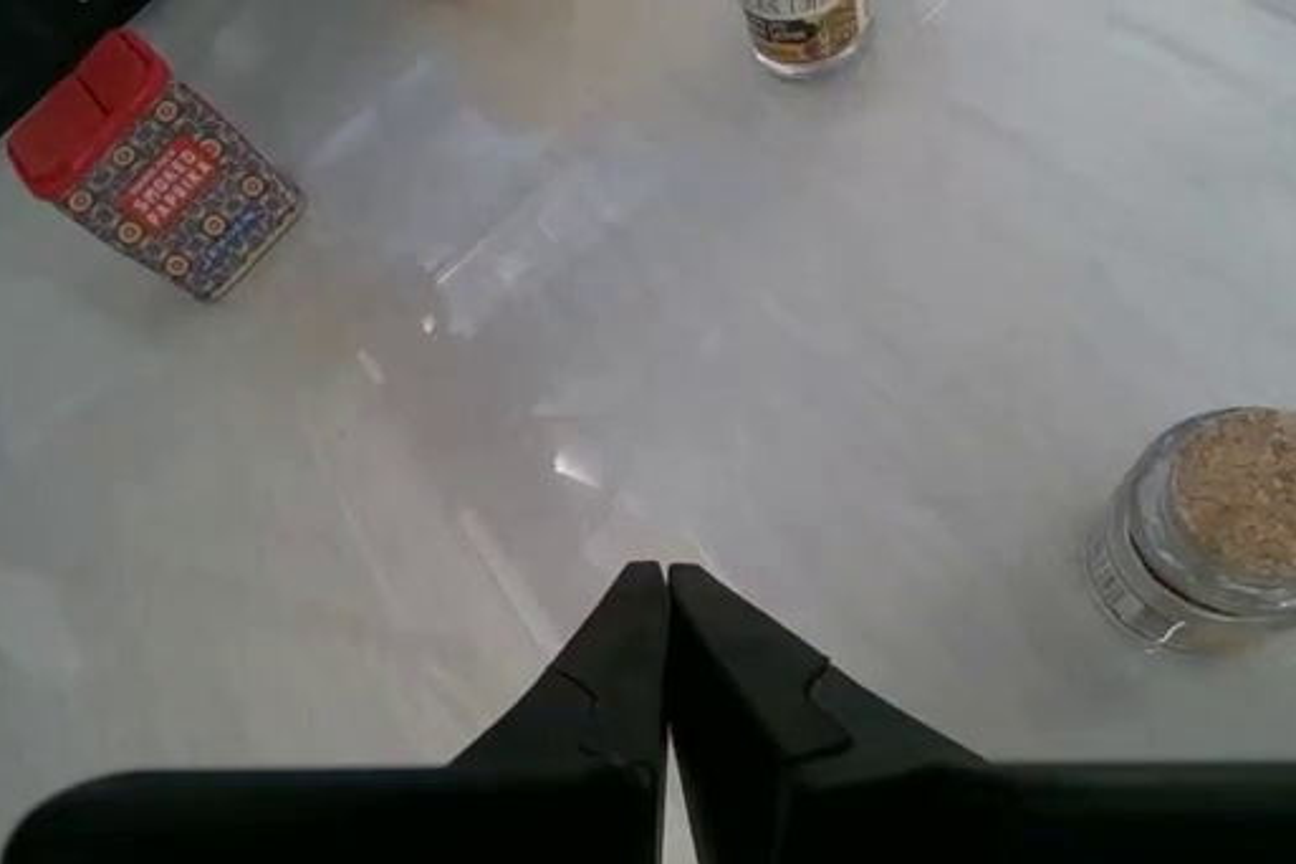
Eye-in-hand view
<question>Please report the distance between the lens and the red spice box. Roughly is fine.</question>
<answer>11 inches</answer>
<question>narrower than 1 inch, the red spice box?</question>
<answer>no</answer>
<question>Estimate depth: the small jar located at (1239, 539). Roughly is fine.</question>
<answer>5 inches</answer>
